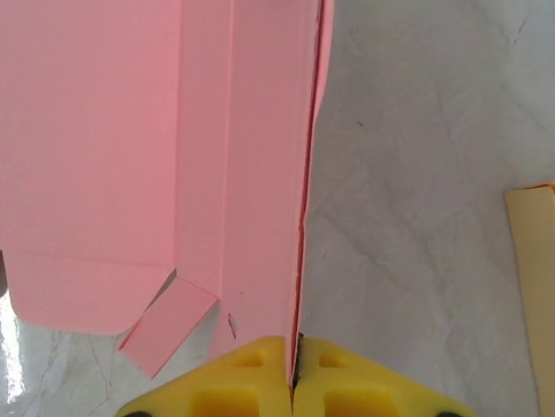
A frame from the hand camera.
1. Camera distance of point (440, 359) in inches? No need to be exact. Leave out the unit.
11
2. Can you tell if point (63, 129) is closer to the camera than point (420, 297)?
Yes
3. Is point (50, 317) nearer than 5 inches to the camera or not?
No
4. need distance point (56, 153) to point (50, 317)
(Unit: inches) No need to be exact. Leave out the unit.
4
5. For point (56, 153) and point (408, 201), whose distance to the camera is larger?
point (408, 201)
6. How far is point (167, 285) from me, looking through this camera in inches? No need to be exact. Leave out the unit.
10
